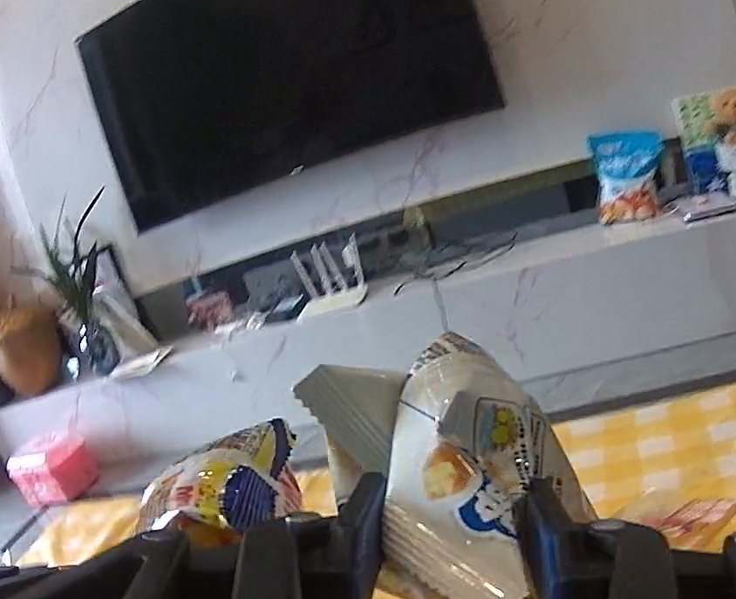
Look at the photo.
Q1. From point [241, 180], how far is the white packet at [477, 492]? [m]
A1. Estimated: 1.855 metres.

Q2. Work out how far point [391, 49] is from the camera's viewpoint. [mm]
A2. That's 1657 millimetres.

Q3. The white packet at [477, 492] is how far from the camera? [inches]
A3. 5.0 inches, roughly.

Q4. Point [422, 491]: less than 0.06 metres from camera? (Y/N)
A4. N

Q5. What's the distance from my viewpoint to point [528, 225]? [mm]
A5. Looks like 1825 millimetres.

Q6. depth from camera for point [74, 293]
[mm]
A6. Depth: 2136 millimetres.

